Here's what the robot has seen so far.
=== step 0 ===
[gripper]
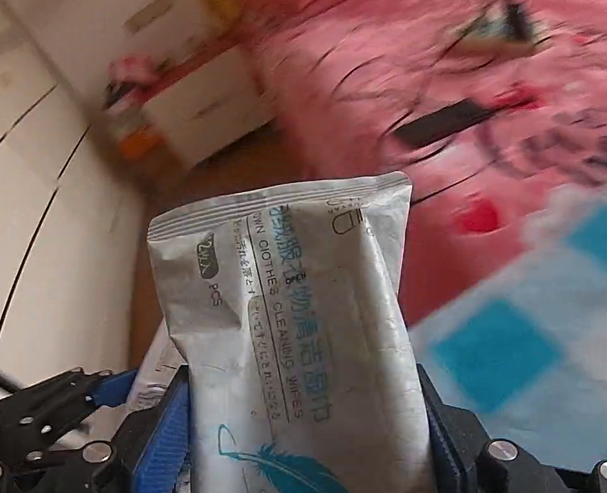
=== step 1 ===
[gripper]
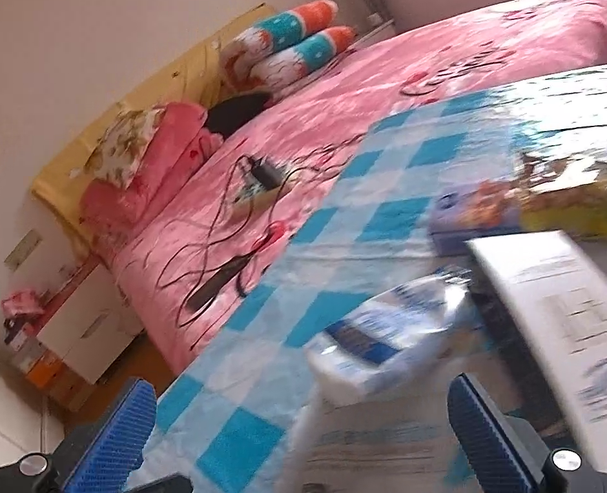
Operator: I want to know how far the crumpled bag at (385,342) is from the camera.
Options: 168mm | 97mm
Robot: 168mm
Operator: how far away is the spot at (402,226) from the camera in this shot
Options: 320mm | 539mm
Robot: 320mm
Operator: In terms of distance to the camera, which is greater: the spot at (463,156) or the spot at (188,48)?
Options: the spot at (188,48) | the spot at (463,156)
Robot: the spot at (188,48)
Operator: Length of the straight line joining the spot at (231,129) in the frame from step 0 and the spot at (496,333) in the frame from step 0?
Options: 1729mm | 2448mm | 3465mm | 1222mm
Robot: 1729mm
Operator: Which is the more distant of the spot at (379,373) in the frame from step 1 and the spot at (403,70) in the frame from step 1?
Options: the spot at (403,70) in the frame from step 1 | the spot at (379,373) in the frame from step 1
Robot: the spot at (403,70) in the frame from step 1
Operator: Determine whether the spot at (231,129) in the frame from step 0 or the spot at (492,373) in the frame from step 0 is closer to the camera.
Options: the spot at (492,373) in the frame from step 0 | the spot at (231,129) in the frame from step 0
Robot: the spot at (492,373) in the frame from step 0
